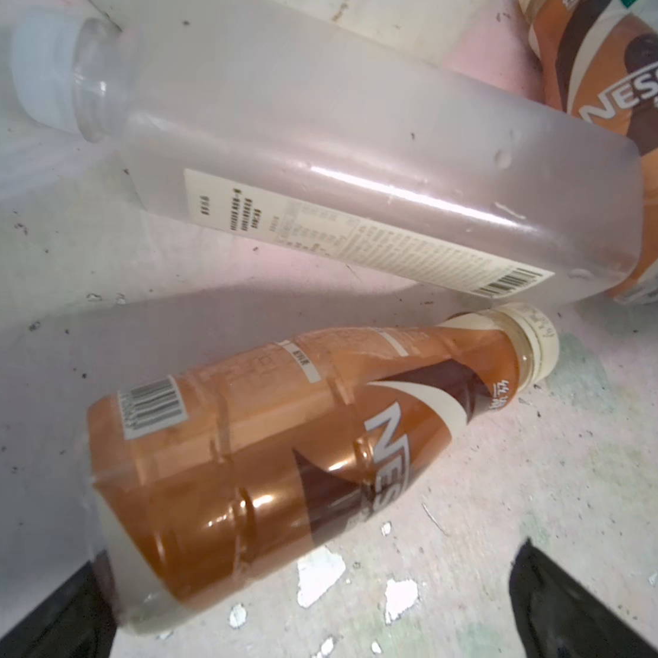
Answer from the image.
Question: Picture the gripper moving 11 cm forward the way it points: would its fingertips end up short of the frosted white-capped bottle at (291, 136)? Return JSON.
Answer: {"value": false}

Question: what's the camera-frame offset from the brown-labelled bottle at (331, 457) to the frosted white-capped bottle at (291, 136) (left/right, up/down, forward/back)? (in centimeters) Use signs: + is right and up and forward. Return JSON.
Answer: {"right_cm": -1.0, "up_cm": 7.8, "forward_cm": 2.2}

